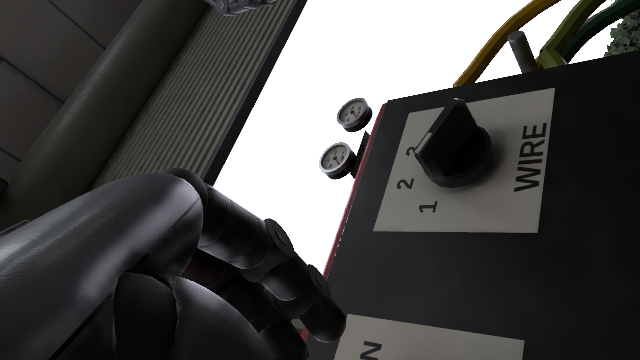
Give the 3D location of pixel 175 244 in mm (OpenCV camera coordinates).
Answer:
(-32, 14, 104)

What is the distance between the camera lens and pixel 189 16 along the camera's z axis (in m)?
3.658

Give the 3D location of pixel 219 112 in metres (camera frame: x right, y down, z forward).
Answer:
(-0.548, -0.368, 2.556)

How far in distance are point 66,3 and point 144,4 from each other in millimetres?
876

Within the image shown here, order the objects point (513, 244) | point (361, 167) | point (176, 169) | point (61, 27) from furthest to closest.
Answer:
point (61, 27)
point (361, 167)
point (513, 244)
point (176, 169)

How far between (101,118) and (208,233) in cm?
328.4

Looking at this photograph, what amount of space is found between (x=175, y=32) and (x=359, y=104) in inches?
122.72

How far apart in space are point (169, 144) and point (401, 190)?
8.518 feet

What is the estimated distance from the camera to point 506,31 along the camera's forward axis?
0.541 metres

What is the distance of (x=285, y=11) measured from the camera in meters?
2.838

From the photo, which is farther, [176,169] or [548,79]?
[548,79]

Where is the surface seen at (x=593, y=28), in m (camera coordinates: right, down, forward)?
(0.292, -0.162, 0.500)

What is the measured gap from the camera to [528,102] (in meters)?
0.261

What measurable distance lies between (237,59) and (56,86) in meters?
1.905

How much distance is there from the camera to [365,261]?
264 millimetres

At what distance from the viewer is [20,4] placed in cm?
364.8

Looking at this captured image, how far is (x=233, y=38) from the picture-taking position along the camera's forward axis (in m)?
3.094

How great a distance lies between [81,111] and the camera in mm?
3047

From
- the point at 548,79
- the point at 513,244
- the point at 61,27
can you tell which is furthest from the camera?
the point at 61,27

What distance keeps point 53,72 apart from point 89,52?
36.9 centimetres

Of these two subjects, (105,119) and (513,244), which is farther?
(105,119)

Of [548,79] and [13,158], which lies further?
[13,158]

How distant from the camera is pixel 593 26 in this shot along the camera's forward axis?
500 mm
